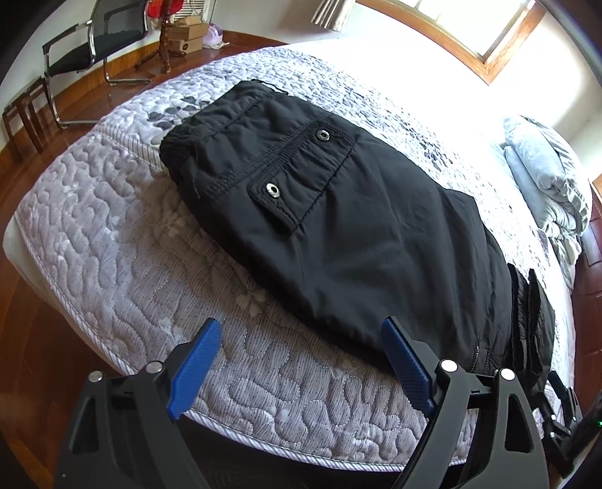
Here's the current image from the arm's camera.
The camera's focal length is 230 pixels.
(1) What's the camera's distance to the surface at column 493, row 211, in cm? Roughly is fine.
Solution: 41 centimetres from the camera.
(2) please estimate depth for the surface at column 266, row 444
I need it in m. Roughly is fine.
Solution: Estimated at 0.12 metres.
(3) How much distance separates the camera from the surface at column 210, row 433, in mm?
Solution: 111 millimetres.
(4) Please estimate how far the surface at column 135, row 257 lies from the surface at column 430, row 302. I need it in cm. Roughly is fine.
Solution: Close to 25 centimetres.
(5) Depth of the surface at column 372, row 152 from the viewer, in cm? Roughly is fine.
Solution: I'd say 20 centimetres.
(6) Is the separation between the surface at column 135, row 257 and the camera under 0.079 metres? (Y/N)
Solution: N
